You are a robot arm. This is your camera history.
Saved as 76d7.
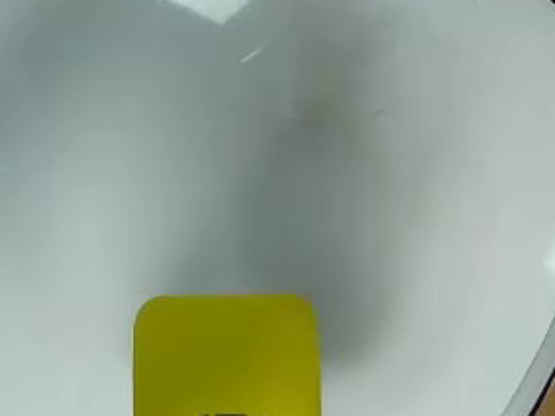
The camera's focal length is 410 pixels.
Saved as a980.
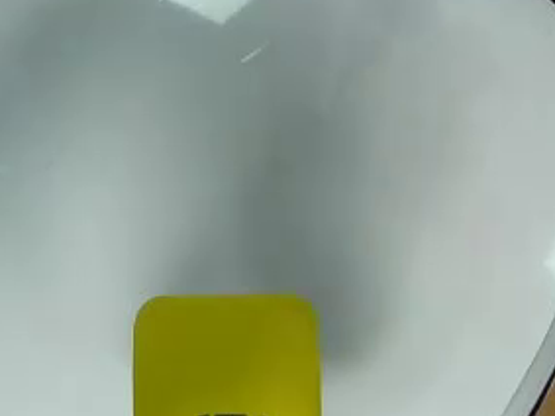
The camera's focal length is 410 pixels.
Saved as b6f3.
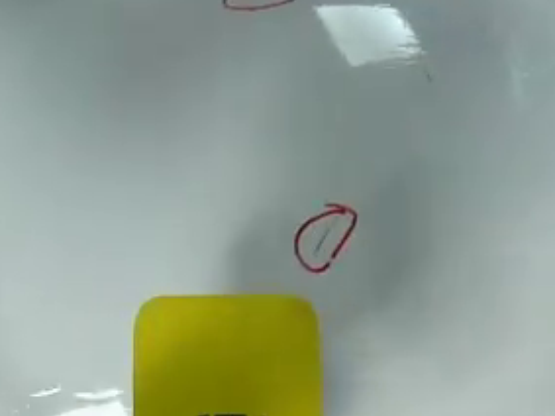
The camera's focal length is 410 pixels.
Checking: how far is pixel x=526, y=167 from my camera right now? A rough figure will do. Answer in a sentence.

I'd say 24 centimeters.

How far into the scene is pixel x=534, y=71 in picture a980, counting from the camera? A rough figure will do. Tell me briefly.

23 centimeters.

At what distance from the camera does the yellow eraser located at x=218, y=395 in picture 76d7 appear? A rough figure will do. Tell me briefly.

Estimated at 9 centimeters.

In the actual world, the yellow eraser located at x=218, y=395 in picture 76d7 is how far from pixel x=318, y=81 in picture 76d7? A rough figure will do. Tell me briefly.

roughly 16 centimeters

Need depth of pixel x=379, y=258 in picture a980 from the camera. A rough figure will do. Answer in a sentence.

It's roughly 18 centimeters from the lens.

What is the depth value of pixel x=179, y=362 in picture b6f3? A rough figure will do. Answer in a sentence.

I'd estimate 9 centimeters.

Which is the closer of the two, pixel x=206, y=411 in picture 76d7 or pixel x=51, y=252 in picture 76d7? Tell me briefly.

pixel x=206, y=411 in picture 76d7

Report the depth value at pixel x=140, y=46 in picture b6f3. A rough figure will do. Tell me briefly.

About 22 centimeters from the camera.

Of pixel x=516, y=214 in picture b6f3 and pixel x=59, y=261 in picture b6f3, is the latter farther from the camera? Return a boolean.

false

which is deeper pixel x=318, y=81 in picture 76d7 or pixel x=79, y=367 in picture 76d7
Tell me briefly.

Probably pixel x=318, y=81 in picture 76d7.

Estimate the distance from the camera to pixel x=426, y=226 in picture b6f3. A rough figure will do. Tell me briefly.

Estimated at 22 centimeters.

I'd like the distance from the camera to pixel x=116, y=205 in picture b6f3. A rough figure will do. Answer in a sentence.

Pixel x=116, y=205 in picture b6f3 sits about 20 centimeters away.

